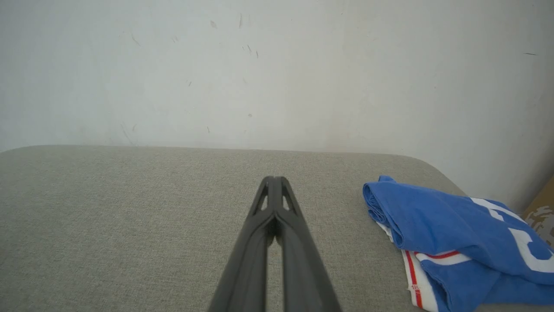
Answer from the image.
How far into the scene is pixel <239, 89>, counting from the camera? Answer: 21.9 inches
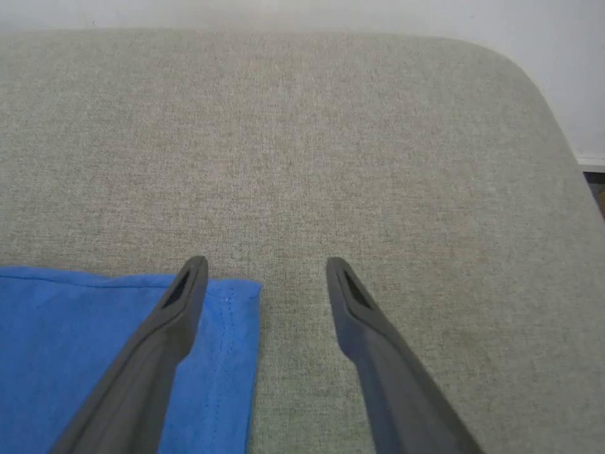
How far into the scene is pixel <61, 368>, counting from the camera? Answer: 4.8 inches
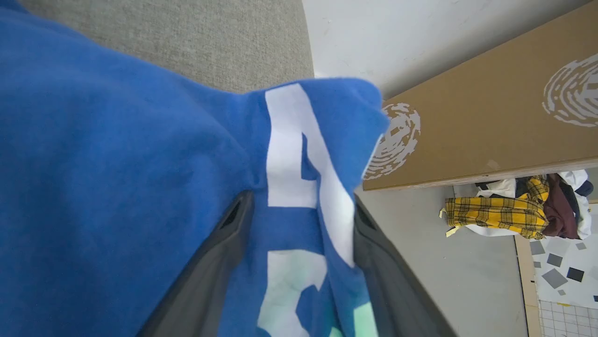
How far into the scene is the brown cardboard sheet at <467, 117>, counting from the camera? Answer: 19.4 inches
